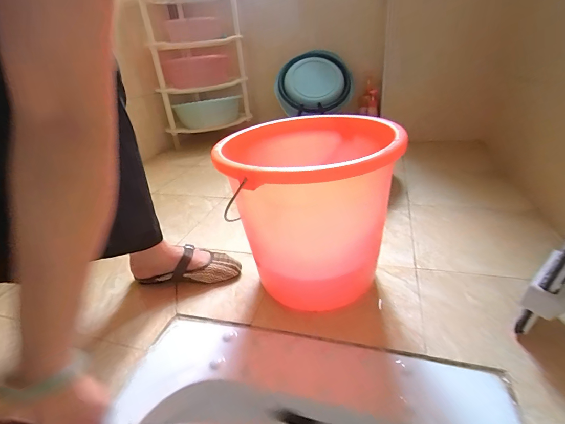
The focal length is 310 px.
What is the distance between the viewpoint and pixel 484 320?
1.758 feet

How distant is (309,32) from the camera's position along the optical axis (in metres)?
1.731

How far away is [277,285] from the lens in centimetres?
57.3

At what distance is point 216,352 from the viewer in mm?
545

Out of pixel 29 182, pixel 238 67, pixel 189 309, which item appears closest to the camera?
pixel 29 182

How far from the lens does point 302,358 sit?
1.693ft

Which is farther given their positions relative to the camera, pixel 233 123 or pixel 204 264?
pixel 233 123

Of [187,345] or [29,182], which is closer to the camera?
[29,182]

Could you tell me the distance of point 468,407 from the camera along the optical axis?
1.391 ft

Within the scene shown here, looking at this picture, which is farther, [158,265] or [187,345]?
[158,265]

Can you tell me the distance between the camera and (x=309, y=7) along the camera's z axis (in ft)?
5.521

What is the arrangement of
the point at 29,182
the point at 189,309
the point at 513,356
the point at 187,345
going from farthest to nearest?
the point at 189,309 > the point at 187,345 > the point at 513,356 > the point at 29,182

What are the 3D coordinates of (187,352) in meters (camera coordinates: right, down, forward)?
(-0.168, 0.248, 0.553)

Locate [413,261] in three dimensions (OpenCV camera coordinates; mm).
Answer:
(289, 110, 692)

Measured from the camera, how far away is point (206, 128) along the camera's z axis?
168.3cm

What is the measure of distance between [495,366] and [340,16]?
1.706m

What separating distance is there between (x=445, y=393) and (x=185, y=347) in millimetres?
423

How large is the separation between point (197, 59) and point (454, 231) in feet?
4.832

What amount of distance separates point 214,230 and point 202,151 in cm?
87.3

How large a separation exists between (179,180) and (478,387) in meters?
1.170

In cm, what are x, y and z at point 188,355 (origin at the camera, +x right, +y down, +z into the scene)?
(-16.5, 25.0, 54.7)

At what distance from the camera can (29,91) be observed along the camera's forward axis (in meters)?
0.234

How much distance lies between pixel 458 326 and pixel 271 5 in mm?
1842
